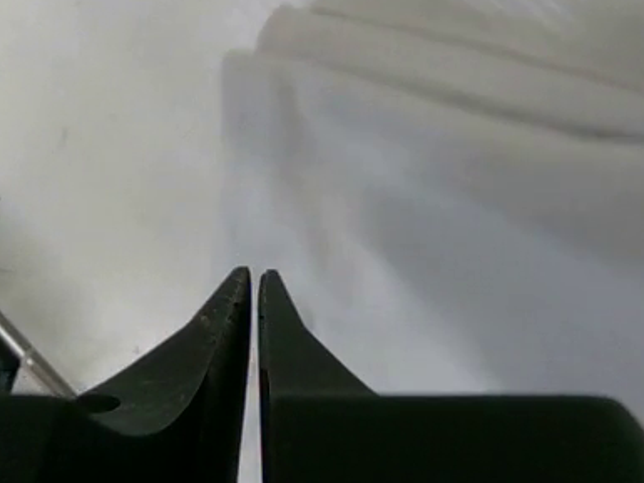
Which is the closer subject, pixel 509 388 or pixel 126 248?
pixel 509 388

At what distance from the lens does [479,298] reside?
224 millimetres

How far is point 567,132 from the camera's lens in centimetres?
18.5

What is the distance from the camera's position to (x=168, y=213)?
28.5 centimetres

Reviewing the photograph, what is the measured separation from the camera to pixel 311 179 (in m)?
0.238

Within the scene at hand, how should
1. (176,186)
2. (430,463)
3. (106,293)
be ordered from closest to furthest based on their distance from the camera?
(430,463) → (176,186) → (106,293)

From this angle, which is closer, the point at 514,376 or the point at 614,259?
the point at 614,259

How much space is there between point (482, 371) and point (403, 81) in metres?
0.106

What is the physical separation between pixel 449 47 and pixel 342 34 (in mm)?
35

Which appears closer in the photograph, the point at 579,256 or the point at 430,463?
the point at 430,463

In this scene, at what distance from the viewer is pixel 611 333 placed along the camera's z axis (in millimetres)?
206

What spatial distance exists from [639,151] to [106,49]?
200mm

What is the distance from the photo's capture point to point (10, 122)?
1.040 feet

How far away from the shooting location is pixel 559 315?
21.2 cm

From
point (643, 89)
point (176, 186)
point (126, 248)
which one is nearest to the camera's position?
point (643, 89)

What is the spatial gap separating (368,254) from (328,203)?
24 mm

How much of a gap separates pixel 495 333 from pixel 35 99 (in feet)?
0.748

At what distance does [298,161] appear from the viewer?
9.32 inches

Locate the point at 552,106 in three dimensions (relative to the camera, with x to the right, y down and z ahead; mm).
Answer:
(64, -38, 184)

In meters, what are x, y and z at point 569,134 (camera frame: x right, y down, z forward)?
(0.069, -0.030, 0.185)

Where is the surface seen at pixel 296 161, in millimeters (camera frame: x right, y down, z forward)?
(-9, -29, 237)

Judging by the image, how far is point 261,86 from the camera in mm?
230
